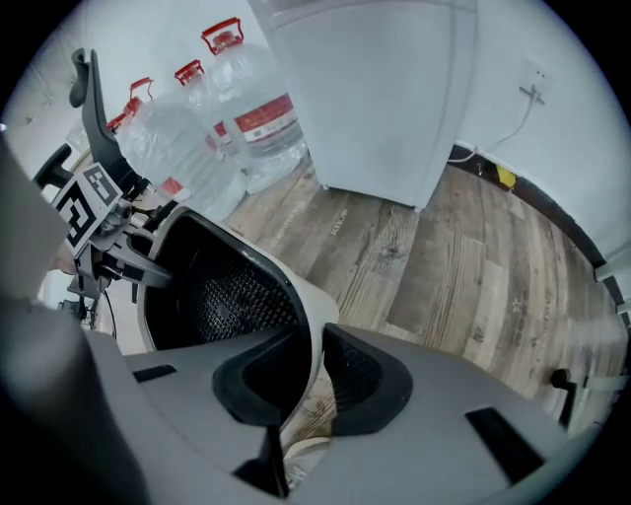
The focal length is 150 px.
camera to the spot at pixel (431, 177) distance pls
a: 23cm b: 12cm
a
How far apart are the spot at pixel (423, 194) and the spot at pixel (431, 177) in real space, point to point?
a: 5cm b: 11cm c: 2cm d: 1cm
a
Is the spot at pixel (335, 225) more distant from the camera than 90cm?
a: No b: Yes
a
What margin of depth does the spot at pixel (255, 233) have over the spot at pixel (351, 317)?
a: 15cm b: 26cm
a
How far does the camera sit from the spot at pixel (423, 194)?
a: 14cm b: 3cm c: 7cm d: 27cm
d
Estimate the camera's range to the spot at pixel (367, 120).
a: 13cm b: 20cm c: 8cm
b
What's the z-distance of the spot at pixel (423, 275) from the camera?
a: 29cm b: 15cm c: 8cm
a
